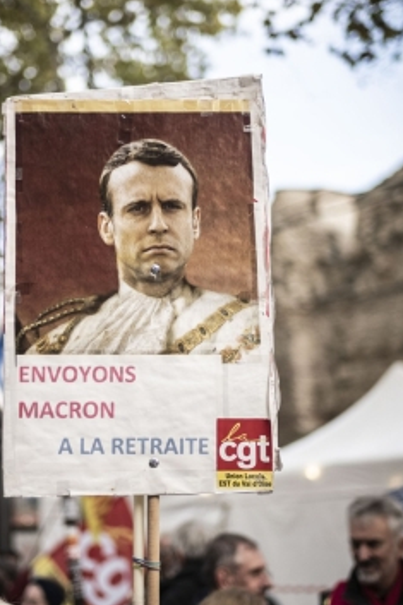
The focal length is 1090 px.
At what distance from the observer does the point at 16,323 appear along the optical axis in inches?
135

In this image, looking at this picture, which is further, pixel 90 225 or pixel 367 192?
pixel 367 192

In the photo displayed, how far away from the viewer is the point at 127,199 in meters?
3.54

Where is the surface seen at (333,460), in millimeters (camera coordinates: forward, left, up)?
(10841, -1303, -1559)

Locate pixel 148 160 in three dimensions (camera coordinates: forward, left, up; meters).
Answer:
(3.56, 0.17, 0.47)

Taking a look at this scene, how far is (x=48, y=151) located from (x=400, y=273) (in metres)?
16.6

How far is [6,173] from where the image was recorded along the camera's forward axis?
352 centimetres

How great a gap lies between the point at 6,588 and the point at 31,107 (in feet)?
15.8

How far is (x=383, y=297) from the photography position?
19872mm

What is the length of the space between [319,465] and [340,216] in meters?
10.5

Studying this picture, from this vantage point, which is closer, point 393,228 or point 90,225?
point 90,225

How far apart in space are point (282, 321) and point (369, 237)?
7.98 ft

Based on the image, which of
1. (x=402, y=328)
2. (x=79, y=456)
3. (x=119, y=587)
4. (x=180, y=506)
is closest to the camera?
(x=79, y=456)

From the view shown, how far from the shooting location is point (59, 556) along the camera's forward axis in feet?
38.9

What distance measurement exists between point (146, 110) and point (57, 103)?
0.30 m

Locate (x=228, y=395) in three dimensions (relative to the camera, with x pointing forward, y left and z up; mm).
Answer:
(3408, -85, -289)

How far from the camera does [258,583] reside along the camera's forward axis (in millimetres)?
5841

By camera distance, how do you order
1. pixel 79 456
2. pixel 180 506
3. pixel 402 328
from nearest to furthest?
pixel 79 456 → pixel 180 506 → pixel 402 328

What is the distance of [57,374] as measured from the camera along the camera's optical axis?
3395 millimetres

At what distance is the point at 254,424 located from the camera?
340 centimetres

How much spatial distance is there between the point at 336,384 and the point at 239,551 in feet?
49.1

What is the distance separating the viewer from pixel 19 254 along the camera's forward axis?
3458mm
